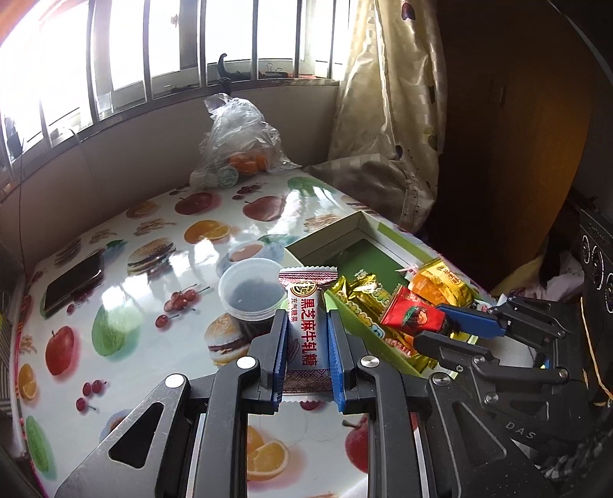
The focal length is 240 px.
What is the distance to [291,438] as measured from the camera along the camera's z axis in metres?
0.168

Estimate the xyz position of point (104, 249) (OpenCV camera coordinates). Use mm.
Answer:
(-381, -15, 330)

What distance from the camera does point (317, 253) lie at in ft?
1.079

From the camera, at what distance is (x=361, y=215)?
1.177ft

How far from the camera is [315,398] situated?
0.306 feet

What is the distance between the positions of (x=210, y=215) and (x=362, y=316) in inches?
12.69

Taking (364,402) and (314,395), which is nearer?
(364,402)

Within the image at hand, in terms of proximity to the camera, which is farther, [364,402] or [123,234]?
[123,234]

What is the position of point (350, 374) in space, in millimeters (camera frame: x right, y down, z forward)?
(16, 41, 74)

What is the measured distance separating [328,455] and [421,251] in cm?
27.1

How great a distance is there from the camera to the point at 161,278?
0.293 metres

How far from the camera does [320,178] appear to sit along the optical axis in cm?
70.8

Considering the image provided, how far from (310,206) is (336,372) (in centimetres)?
37.1

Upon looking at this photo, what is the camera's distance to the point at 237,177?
482 mm

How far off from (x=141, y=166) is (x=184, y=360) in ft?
1.514

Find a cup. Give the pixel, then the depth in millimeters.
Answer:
[249,291], 214 millimeters

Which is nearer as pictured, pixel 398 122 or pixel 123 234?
pixel 123 234

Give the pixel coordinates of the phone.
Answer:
[73, 282]

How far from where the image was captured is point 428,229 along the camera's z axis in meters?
0.867
